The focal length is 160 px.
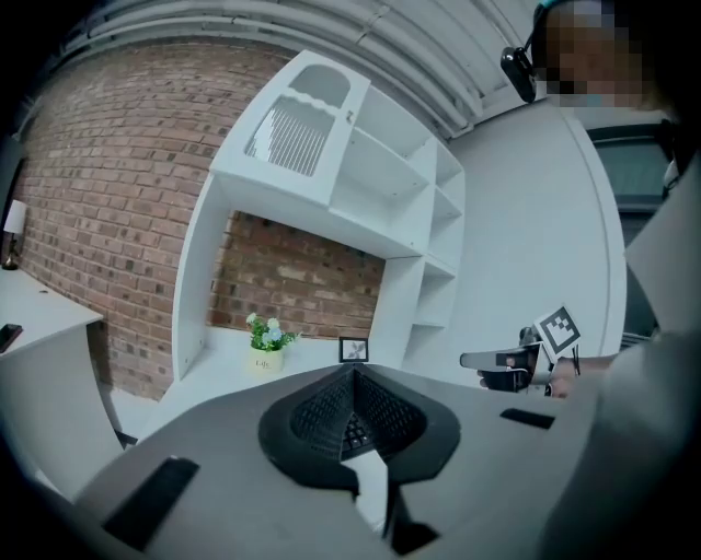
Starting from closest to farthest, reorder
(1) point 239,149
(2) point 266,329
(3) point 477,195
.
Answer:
(1) point 239,149 < (2) point 266,329 < (3) point 477,195

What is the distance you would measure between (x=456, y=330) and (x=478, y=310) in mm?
200

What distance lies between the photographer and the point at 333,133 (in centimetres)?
37.9

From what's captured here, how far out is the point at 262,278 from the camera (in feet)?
2.007

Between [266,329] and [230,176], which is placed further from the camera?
[266,329]

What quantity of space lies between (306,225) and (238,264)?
1.004 ft

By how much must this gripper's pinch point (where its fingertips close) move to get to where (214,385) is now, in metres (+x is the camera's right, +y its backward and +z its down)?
(-0.353, -0.193, 0.216)

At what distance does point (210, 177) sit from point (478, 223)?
1389mm

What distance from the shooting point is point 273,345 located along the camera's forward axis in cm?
45.1

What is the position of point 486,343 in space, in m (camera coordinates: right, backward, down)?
(0.798, -0.771, 0.380)

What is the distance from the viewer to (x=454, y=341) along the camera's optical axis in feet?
3.129

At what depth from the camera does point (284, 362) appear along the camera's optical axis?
1.779 ft

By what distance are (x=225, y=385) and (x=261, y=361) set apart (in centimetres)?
12.5

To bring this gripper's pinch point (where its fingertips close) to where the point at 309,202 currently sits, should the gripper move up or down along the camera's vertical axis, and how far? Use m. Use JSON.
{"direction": "up", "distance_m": 0.245}

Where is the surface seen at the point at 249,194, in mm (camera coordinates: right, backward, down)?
(-270, -371, -228)

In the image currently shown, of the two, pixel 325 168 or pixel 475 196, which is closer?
pixel 325 168

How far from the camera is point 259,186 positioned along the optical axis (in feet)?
1.080

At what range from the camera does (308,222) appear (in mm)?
520

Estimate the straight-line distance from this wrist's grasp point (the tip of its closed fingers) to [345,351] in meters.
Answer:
0.633

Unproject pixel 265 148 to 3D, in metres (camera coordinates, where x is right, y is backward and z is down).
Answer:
(-0.207, -0.312, -0.320)

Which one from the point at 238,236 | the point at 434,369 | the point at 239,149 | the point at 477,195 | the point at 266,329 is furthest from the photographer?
the point at 477,195

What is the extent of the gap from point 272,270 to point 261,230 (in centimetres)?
16.9

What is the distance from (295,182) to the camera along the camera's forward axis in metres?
0.348

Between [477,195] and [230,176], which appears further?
[477,195]

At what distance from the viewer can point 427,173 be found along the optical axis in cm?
62.9

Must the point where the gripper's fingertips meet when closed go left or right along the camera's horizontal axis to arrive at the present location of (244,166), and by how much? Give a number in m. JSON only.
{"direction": "left", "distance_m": 0.246}

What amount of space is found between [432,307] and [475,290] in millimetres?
406
